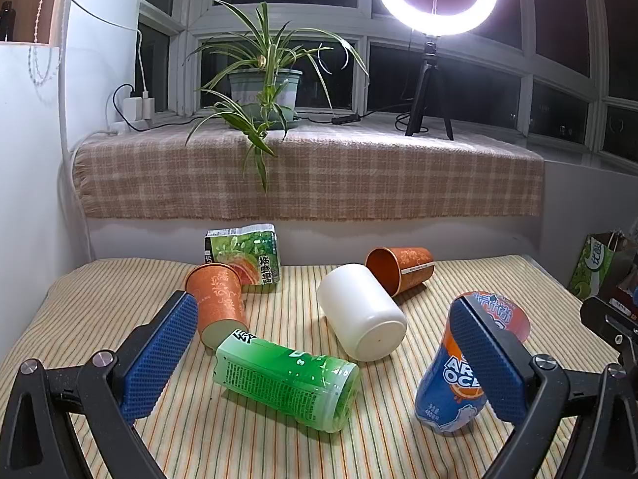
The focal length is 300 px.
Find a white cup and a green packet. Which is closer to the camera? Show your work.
White cup: at (368, 323), depth ≈ 26.5 cm
Green packet: at (247, 250), depth ≈ 37.0 cm
Compare the depths: 26.5 < 37.0
Answer: white cup
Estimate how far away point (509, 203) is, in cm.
52.0
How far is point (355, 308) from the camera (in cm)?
28.2
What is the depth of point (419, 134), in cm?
58.9
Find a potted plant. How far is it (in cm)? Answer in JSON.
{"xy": [264, 83], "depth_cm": 40.5}
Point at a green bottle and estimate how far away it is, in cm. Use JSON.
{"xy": [310, 388], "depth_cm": 19.5}
